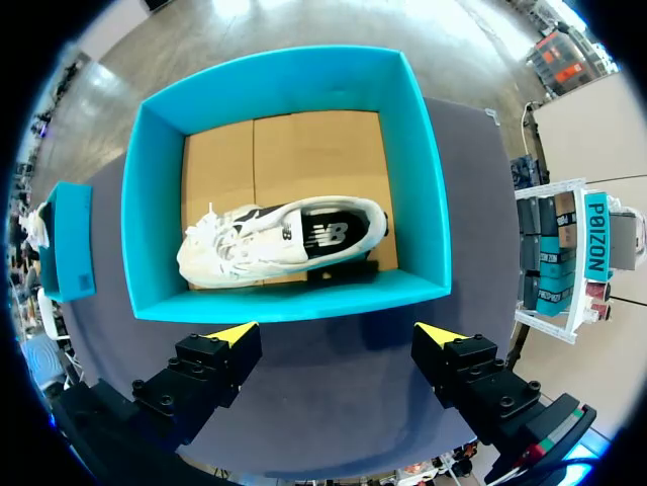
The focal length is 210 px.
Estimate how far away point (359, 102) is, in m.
0.284
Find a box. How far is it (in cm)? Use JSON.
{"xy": [319, 78], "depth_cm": 22.1}
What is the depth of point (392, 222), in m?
0.321
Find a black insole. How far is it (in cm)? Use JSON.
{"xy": [331, 233], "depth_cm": 26.7}
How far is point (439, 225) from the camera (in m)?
0.193
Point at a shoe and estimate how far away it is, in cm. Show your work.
Location: (241, 247)
Opposite edges: (278, 206), (285, 273)
Span in the image = sqrt((285 - 278)**2 + (273 - 206)**2) = 67 px
Real span ~ 7.0 cm
Depth = focal length * real span / span in the image = 210 * 7.0 / 67 = 21.9 cm
